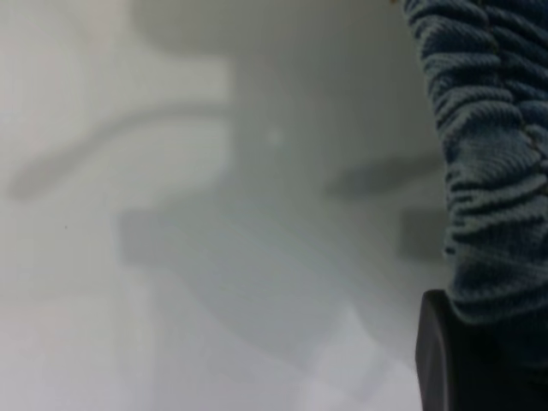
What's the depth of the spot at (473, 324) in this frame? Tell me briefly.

10.6cm from the camera.

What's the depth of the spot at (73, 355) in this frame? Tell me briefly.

17.7cm from the camera.

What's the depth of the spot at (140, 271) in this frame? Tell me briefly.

17.4cm from the camera.

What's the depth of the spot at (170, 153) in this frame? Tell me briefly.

16.9cm from the camera.

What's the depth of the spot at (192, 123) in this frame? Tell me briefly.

16.8cm from the camera.

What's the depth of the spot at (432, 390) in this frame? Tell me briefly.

11.8cm from the camera.

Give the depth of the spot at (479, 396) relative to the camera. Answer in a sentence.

The spot at (479, 396) sits about 8.4cm away.

